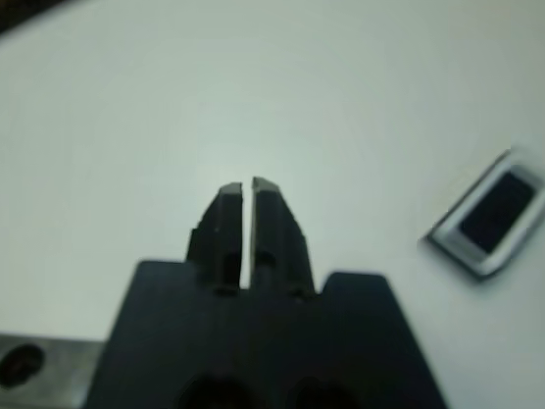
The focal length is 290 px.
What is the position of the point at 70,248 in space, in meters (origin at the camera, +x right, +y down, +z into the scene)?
(-0.177, 0.039, 0.237)

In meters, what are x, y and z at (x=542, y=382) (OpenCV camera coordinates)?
(0.188, 0.123, 0.204)

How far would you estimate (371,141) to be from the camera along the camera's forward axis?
297mm

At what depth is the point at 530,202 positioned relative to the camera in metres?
0.243

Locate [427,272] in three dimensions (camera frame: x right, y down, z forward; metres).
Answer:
(0.122, 0.054, 0.239)

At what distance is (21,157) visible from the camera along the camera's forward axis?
279 millimetres

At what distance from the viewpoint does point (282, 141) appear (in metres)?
0.295

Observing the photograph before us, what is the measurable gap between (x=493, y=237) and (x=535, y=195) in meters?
0.060

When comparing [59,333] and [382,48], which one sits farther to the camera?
[382,48]

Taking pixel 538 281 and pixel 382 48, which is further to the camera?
pixel 382 48

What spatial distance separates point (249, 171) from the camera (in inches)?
10.94

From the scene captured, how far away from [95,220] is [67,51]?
256 mm

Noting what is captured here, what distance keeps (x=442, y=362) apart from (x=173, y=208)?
0.785 ft

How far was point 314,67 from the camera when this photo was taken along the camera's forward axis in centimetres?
34.3

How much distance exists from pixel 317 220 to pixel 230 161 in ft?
0.331

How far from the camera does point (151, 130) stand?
11.74 inches

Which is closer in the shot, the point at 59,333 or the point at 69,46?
the point at 59,333

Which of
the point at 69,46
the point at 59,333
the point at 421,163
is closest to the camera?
the point at 59,333

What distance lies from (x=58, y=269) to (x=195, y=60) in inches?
10.77

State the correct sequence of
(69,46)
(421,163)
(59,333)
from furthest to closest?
(69,46) > (421,163) > (59,333)

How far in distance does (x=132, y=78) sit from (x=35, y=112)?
115 millimetres

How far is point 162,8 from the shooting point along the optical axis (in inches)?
15.48

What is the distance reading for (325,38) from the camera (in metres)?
0.365
